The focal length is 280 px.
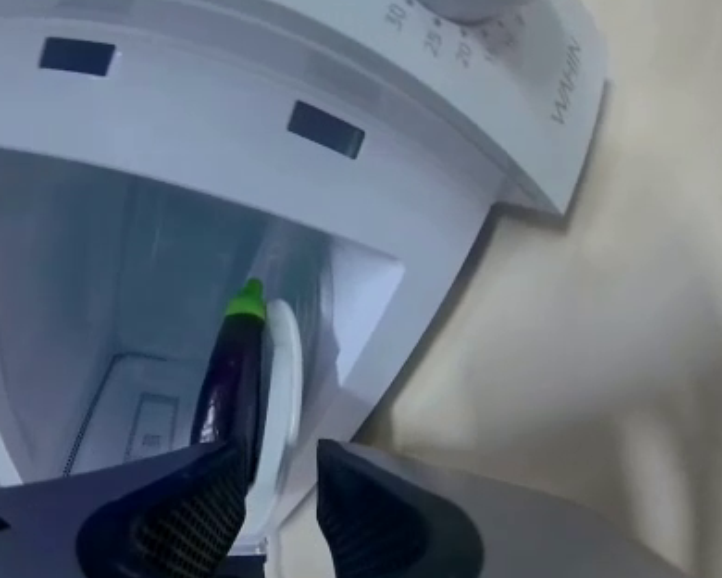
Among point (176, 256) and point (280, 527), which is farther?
point (176, 256)

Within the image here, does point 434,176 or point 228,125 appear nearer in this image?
point 228,125

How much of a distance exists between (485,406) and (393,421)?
0.062 metres

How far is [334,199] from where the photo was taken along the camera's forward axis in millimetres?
94

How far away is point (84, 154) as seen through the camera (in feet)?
0.165

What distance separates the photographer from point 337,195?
0.094 metres

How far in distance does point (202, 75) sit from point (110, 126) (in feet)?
0.099

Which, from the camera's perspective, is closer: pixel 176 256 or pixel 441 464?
pixel 441 464

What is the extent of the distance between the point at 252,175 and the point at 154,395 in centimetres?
37.0

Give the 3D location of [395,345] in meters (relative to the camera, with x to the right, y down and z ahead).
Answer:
(0.018, 0.028, 0.143)

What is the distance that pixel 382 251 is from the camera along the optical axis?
11.3cm

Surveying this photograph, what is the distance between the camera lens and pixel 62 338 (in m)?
0.163

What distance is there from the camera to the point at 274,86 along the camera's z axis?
68 millimetres

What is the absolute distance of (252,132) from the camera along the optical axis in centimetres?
7.2

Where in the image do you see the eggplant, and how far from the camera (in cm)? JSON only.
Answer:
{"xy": [230, 369], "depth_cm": 12.0}

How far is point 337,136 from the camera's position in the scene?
84mm

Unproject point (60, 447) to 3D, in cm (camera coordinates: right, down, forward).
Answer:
(-25.8, 14.6, 13.2)

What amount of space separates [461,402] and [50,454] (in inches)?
12.17
